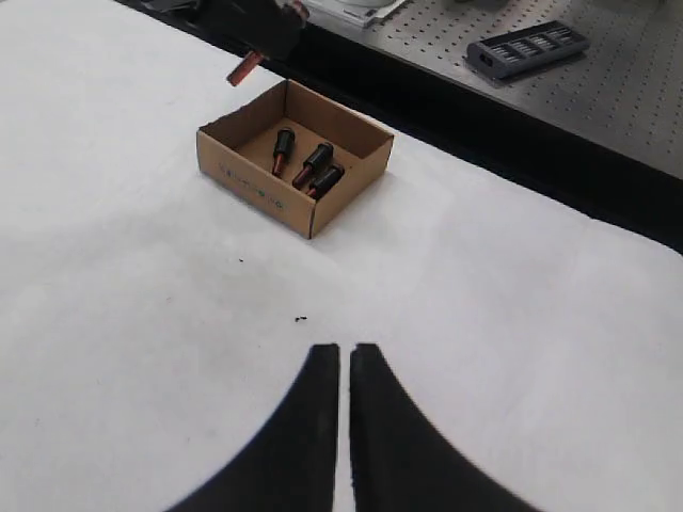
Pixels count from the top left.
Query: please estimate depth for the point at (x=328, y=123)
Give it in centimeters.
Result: Its depth is about 60.3 cm.
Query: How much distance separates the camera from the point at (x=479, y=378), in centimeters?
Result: The depth is 43.3 cm.
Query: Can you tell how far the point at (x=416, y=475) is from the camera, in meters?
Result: The camera is 0.067 m from the point at (x=416, y=475).
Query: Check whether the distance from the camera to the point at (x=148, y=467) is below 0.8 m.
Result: yes
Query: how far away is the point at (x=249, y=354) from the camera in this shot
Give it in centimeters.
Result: That's 41.6 cm.
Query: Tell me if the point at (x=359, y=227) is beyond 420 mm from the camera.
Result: yes
